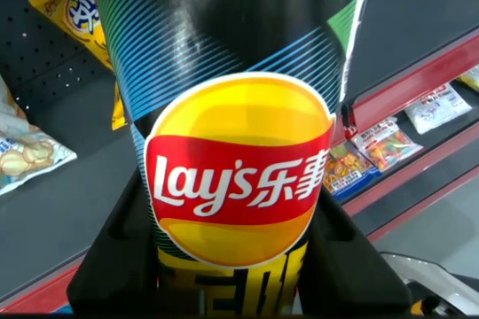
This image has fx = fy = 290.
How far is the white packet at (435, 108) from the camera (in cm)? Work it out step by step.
True size ≈ 13.2 cm
Edge pixels: (412, 123), (459, 95)
Apparent size = √((459 − 412)² + (123 − 95)²) = 55 px
Distance = focal length × true size ÷ apparent size = 290 × 13.2 ÷ 55 = 69.6 cm
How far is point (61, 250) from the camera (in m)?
0.327
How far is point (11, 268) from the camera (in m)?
0.333
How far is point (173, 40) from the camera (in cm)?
4.6
